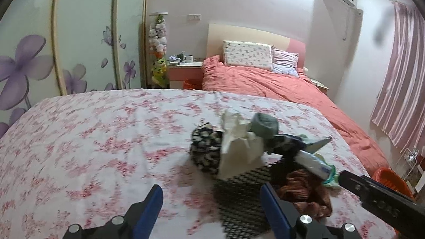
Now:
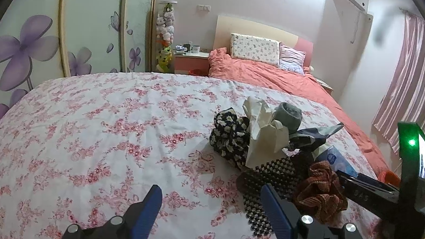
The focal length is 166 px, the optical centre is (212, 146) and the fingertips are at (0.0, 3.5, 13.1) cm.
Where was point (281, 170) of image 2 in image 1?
[256, 180]
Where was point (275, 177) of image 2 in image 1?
[250, 187]
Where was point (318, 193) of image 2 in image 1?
[294, 201]
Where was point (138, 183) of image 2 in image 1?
[124, 196]
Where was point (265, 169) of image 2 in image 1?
[238, 180]
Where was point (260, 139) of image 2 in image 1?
[231, 152]
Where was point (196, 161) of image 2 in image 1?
[176, 175]
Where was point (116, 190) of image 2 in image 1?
[106, 203]
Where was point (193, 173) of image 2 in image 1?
[173, 187]
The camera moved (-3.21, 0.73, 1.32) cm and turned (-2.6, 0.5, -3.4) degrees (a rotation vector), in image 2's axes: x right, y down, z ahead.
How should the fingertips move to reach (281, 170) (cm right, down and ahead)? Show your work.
In image 1: (256, 180)
Lens distortion: too large to triangulate
Depth by eye ≈ 18.2 cm
Right of the camera ≈ 8.1 cm
Down from the camera ≈ 2.8 cm
From the fingertips = (right, down, depth) - fingertips = (8.1, 2.8, 18.2) - (0.0, 3.5, 13.1) = (8.1, -0.7, 5.1) cm
Between the fingers? no
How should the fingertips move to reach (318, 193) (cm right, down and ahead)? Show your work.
In image 1: (294, 201)
Lens distortion: too large to triangulate
Depth by eye ≈ 15.2 cm
Right of the camera ≈ 11.8 cm
Down from the camera ≈ 5.2 cm
From the fingertips = (right, down, depth) - fingertips = (11.8, 5.2, 15.2) - (0.0, 3.5, 13.1) = (11.8, 1.7, 2.1) cm
Between the fingers? no
